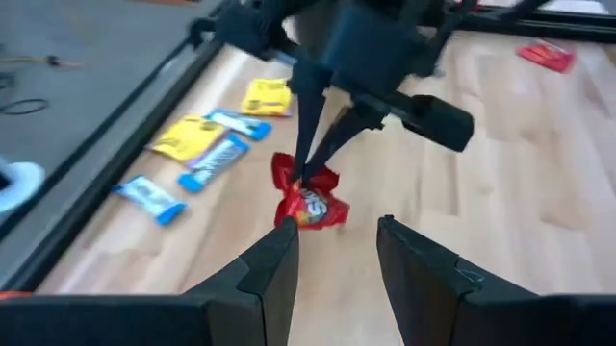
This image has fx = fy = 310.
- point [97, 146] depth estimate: 158.0 centimeters.
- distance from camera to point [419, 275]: 7.3 centimeters.
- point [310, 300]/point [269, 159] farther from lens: Point [269, 159].
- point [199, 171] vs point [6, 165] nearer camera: Point [199, 171].
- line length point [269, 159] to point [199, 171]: 8.7 centimeters.
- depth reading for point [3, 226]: 128.9 centimeters.
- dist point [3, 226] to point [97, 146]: 50.2 centimeters.
